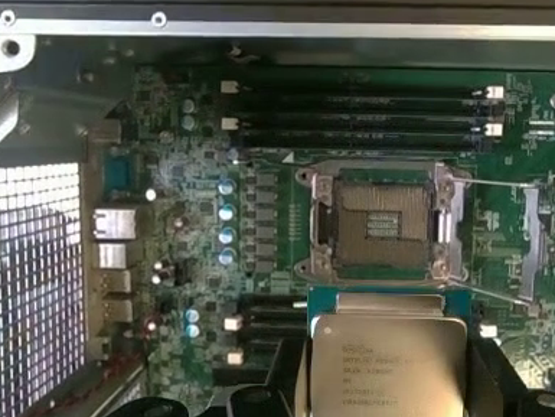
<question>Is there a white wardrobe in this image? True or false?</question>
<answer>false</answer>
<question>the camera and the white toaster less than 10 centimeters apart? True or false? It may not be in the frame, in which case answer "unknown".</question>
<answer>unknown</answer>
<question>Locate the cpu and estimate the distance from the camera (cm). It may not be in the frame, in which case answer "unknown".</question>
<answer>(x=389, y=378), 14.4 centimeters</answer>
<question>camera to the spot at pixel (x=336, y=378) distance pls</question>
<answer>~14.6 centimeters</answer>
